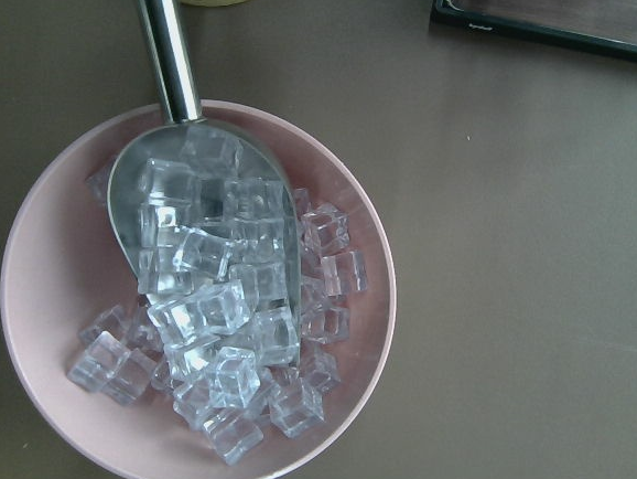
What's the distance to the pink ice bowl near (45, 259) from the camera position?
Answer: about 0.281m
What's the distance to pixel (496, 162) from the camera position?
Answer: about 0.352m
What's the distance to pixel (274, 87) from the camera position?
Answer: about 0.351m
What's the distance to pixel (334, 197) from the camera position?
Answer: about 0.290m
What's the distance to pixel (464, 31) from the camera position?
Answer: about 0.348m
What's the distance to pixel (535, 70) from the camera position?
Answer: about 0.349m
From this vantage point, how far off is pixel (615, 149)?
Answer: about 0.351m
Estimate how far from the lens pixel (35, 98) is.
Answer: about 0.353m
